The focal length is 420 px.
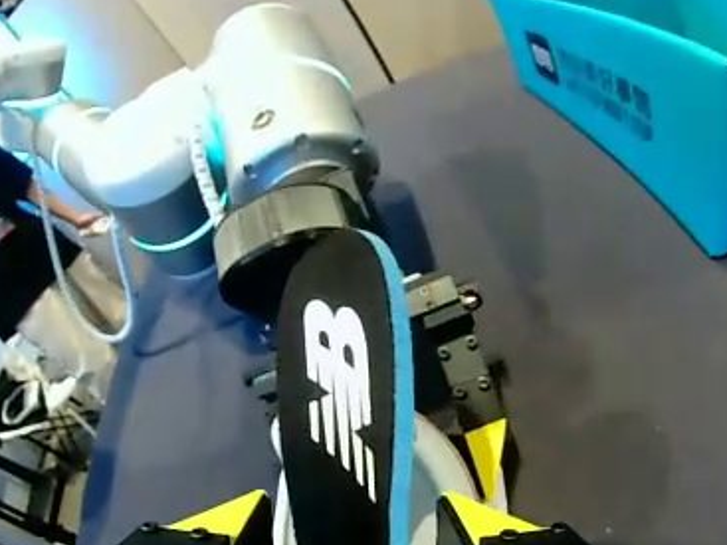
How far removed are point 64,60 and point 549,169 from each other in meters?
0.637

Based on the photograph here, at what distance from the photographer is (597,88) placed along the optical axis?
0.944 feet

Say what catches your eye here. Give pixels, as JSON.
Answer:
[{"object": "insole", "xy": [339, 431]}]

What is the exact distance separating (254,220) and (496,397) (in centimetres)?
12.9

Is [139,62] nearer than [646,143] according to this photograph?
No

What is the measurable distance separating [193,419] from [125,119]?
0.267m

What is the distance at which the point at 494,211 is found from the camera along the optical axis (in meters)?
0.344

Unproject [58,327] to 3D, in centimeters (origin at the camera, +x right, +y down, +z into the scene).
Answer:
(-93.0, 12.8, 102.1)

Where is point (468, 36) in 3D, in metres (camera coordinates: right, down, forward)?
(0.383, -0.893, 1.347)

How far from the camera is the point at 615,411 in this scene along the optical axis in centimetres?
19.0

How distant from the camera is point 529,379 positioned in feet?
0.751

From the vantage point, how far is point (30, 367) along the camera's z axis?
1613mm

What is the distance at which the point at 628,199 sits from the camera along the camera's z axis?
284 mm

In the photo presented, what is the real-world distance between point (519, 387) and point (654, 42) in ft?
0.767

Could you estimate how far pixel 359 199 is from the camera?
0.646 feet

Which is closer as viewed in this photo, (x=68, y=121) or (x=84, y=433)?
(x=68, y=121)

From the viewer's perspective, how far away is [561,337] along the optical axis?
0.237 m

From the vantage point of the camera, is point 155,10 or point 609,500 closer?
point 609,500
